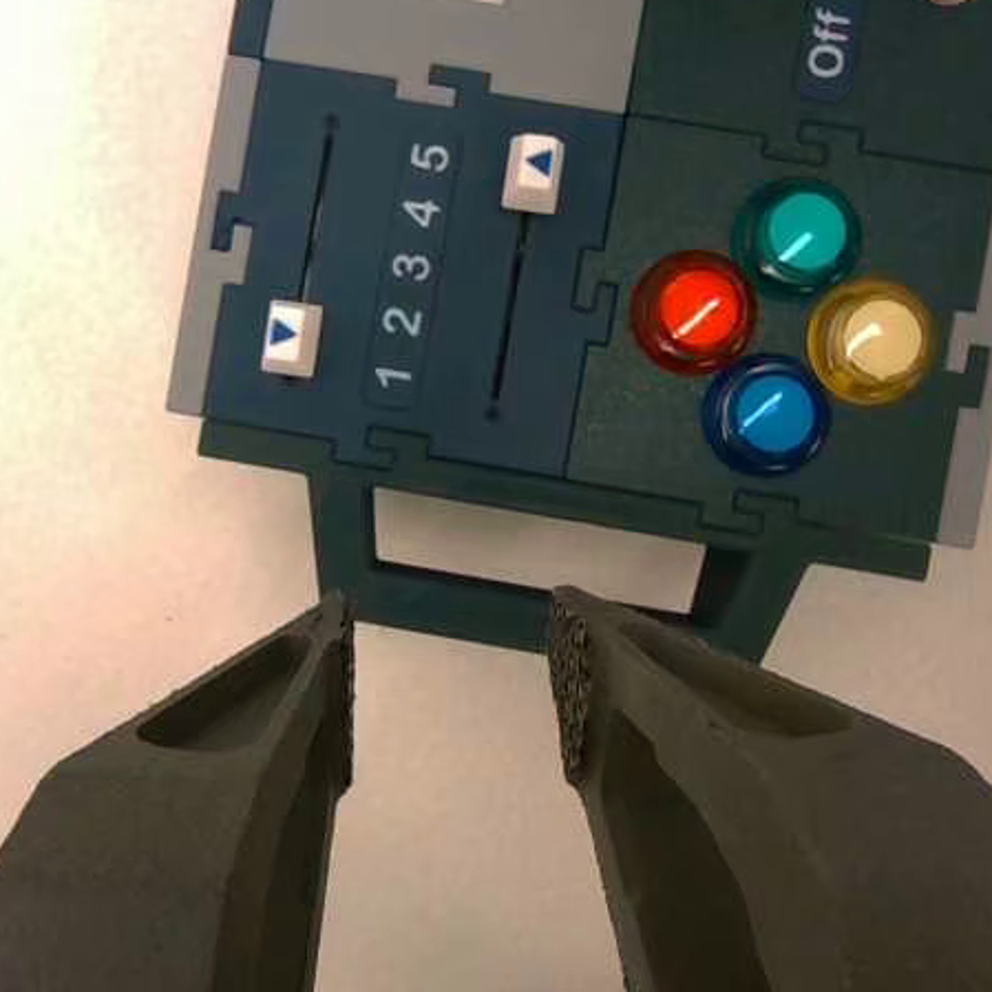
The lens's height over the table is 346 millimetres.
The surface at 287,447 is 87 millimetres above the table.
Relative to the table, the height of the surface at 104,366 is 0 millimetres.
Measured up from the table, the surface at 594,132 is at 86 millimetres.
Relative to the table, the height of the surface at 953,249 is 86 millimetres.
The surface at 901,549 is 86 millimetres above the table.
